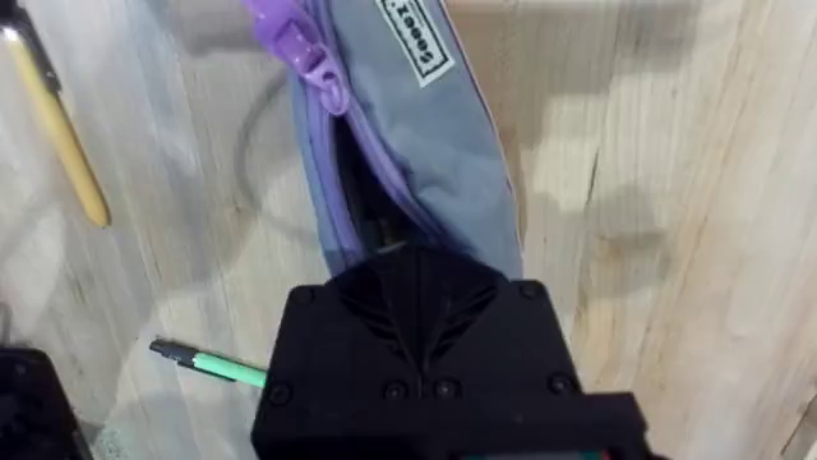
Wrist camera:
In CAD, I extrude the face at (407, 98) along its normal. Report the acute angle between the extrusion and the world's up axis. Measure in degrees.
46
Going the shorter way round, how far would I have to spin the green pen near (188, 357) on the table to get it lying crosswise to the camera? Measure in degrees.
18
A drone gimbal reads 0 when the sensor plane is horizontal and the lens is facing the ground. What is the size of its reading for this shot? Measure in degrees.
26
